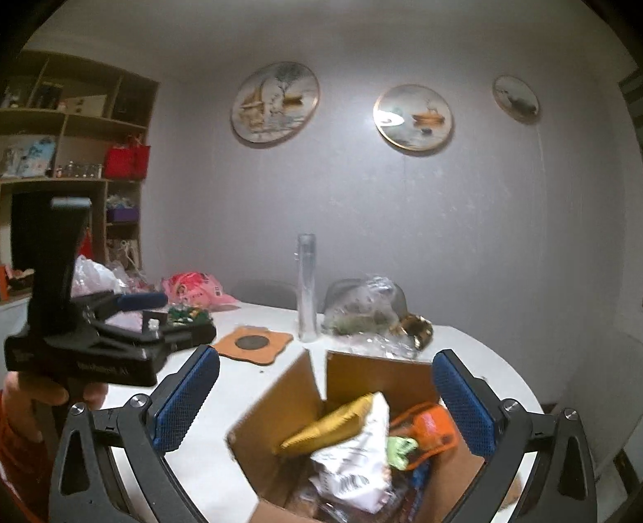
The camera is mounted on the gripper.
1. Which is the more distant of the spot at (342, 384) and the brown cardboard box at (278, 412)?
the spot at (342, 384)
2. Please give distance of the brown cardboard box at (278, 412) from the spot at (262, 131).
59.0 inches
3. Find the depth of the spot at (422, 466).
6.7 inches
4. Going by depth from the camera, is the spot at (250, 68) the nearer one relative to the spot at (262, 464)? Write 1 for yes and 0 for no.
0
